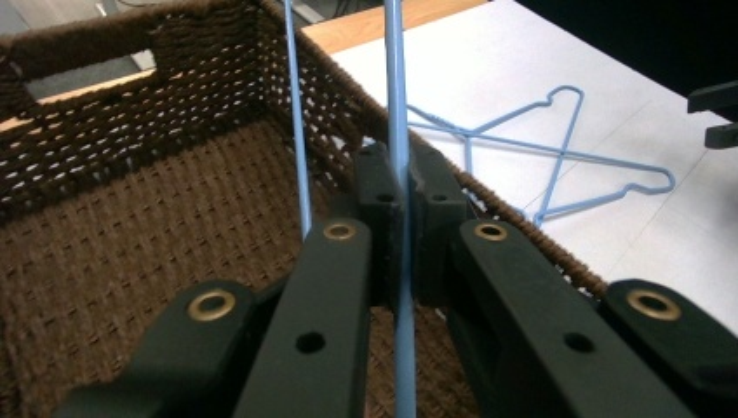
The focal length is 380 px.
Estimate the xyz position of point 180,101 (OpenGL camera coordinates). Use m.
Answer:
(-0.163, 0.092, -0.324)

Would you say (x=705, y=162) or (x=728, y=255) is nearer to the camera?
(x=728, y=255)

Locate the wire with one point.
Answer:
[397, 105]

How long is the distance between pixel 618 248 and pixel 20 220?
501 millimetres

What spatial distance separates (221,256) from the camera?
0.927 feet

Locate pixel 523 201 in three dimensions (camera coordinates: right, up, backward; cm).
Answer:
(15.3, 0.8, -37.5)

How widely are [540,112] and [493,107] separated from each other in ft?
0.207

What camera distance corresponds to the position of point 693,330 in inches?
2.25

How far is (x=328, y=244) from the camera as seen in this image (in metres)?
0.076

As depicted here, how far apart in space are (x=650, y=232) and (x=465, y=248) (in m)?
0.398

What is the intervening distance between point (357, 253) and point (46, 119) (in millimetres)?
300

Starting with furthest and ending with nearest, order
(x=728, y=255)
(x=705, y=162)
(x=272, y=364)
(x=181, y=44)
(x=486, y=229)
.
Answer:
(x=705, y=162)
(x=728, y=255)
(x=181, y=44)
(x=486, y=229)
(x=272, y=364)

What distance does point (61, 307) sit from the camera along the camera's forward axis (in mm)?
243

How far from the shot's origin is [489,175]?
0.388 m

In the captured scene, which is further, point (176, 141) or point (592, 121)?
point (592, 121)

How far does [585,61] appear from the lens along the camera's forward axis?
0.569 meters

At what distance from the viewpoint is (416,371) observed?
0.255 meters

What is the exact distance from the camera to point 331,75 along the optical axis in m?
0.270
